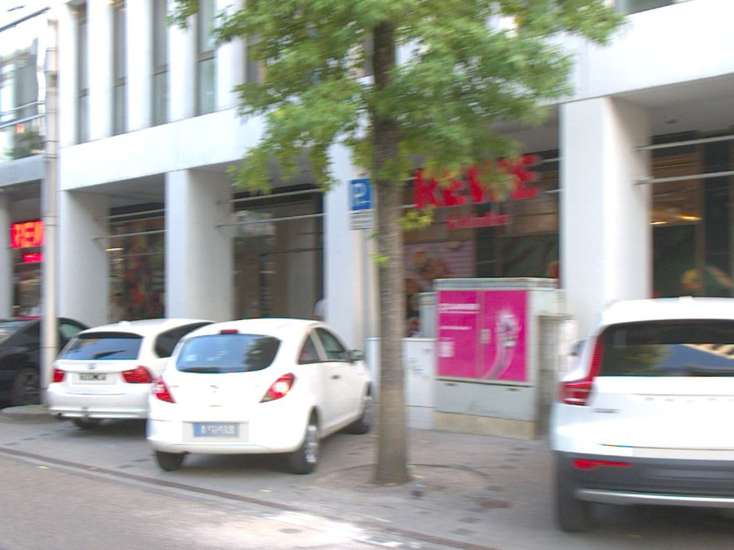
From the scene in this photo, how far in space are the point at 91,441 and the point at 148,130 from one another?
24.2ft

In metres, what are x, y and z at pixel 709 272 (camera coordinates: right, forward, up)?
(4.96, 14.64, 0.02)

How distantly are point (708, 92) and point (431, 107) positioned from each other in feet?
14.9

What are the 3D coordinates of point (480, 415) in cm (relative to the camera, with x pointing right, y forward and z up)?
(137, 1193, -162)

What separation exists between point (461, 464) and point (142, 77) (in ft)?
36.0

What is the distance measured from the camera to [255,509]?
813 centimetres

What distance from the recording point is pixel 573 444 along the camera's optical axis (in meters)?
6.90

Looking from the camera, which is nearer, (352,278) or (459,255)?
(352,278)

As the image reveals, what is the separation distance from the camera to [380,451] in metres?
10.9

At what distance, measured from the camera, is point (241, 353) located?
10.1 m

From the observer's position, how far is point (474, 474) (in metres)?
9.69

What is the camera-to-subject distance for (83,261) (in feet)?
65.4

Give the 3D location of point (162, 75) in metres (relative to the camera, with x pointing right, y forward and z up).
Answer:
(-3.87, 18.35, 3.60)

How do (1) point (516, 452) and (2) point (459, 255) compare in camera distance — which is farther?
(2) point (459, 255)

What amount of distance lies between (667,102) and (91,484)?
7.93 meters

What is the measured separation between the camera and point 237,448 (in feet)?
30.8

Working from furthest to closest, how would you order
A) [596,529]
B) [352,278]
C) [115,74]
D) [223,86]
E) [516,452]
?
[115,74]
[223,86]
[352,278]
[516,452]
[596,529]

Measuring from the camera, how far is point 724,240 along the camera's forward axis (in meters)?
14.6

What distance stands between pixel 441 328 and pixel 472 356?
56cm

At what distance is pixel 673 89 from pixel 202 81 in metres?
8.87

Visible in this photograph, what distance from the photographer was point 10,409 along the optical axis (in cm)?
1413

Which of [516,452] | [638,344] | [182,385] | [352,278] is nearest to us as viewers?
[638,344]

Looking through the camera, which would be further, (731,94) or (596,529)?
(731,94)
